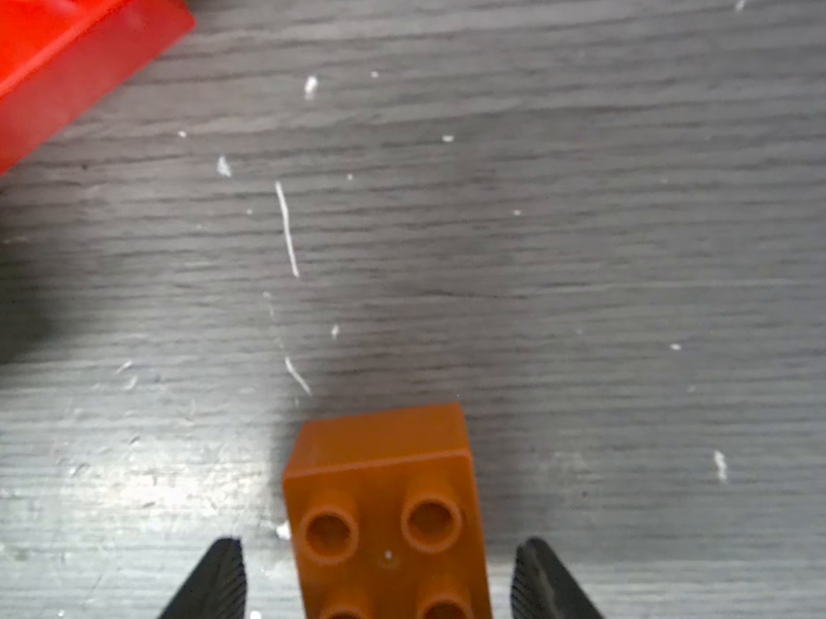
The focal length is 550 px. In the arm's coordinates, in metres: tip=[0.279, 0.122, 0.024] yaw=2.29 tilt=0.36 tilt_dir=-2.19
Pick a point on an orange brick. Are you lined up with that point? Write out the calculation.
Orange brick: pixel (387, 534)
Where the gripper would land: (391, 564)
Error right in the image ~ 0.001 m
Error up in the image ~ 0.010 m
Image right, in the arm's axes = (cos(yaw), sin(yaw)) = (cos(2.29), sin(2.29)) = (-0.659, 0.752)
Image up, in the arm's axes = (-sin(yaw), cos(yaw)) = (-0.752, -0.659)
Move = error right * image right + error up * image up = 0.001 * (-0.659, 0.752) + 0.010 * (-0.752, -0.659) = (-0.008, -0.006) m
Target = tip + move = (0.279, 0.122) + (-0.008, -0.006) = (0.271, 0.116) m
Distance to move = sqrt((-0.008)**2 + (-0.006)**2) = 0.010 m
Lined up (within 0.02 m)? 0.010 < 0.02, so yes
